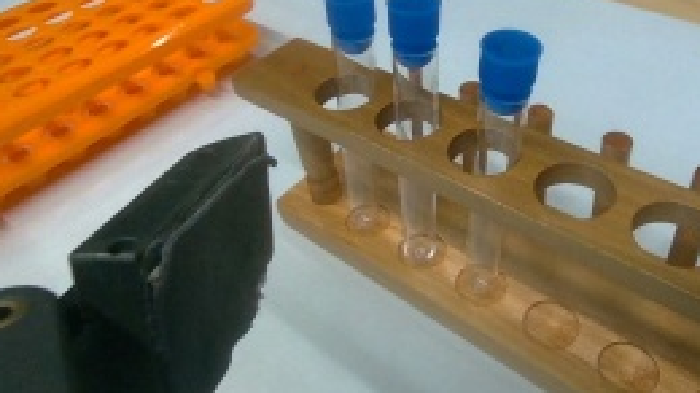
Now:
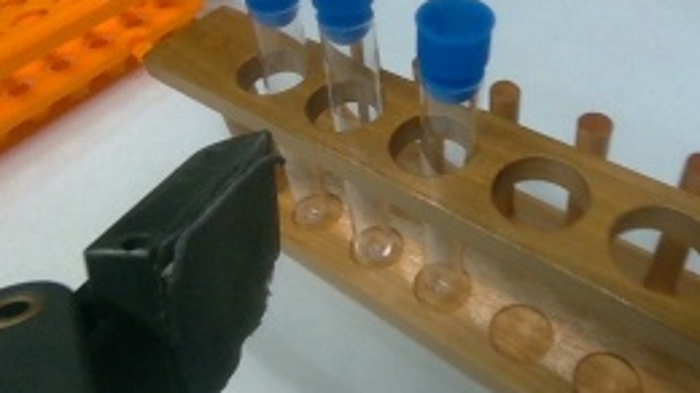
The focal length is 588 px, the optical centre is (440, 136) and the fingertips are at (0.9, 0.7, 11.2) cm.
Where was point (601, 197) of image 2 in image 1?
[625, 194]
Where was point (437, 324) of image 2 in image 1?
[477, 316]
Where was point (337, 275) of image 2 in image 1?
[386, 274]
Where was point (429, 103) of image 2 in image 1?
[484, 117]
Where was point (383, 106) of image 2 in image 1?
[439, 121]
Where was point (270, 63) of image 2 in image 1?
[344, 84]
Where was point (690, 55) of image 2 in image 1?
[699, 90]
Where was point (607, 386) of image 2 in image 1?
[627, 370]
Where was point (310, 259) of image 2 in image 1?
[361, 260]
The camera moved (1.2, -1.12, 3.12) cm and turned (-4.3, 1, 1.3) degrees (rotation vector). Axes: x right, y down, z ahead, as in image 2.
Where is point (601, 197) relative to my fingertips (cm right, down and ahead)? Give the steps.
Match in image 1: (625, 194)
Lens distortion: small
With the camera's turn undone = (625, 194) rotated by (4.3, -1, -1.3) degrees = (614, 145)
Shift in y = 145 - 197 = -52 px
Pixels from centre = 145 - 136 = 9 px
Depth = (focal length × move down - pixels from centre × move ahead) / shift = (588 × (-1.12) - 9 × 3.12) / (-52) = (-658.56 - 28.08) / (-52) = -686.64 / (-52) = 13.2 cm
Right of the camera = (x - centre x) × depth / focal length = (601 - 440) × 13.2 / 588 = 3.6 cm
Down from the camera = (y - centre y) × depth / focal length = (197 - 136) × 13.2 / 588 = 1.4 cm
From the fingertips = (right, down, depth) - fingertips = (3.6, 1.4, 13.2) - (0.9, 0.7, 11.2) = (2.7, 0.7, 2.0) cm
Would closing now pinch that exact spot? no
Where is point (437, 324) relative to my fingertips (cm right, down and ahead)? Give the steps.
Match in image 1: (477, 316)
Lens distortion: small
With the camera's turn undone = (477, 316) rotated by (4.3, -1, -1.3) degrees = (470, 268)
Shift in y = 268 - 324 = -56 px
Pixels from centre = 268 - 136 = 132 px
Depth = (focal length × move down - pixels from centre × move ahead) / shift = (588 × (-1.12) - 132 × 3.12) / (-56) = (-658.56 - 411.84) / (-56) = -1070.4 / (-56) = 19.1 cm
Right of the camera = (x - centre x) × depth / focal length = (437 - 440) × 19.1 / 588 = -0.1 cm
Down from the camera = (y - centre y) × depth / focal length = (324 - 136) × 19.1 / 588 = 6.1 cm
From the fingertips = (right, down, depth) - fingertips = (-0.1, 6.1, 19.1) - (0.9, 0.7, 11.2) = (-1.0, 5.4, 7.9) cm
Would closing now pinch that exact spot? no
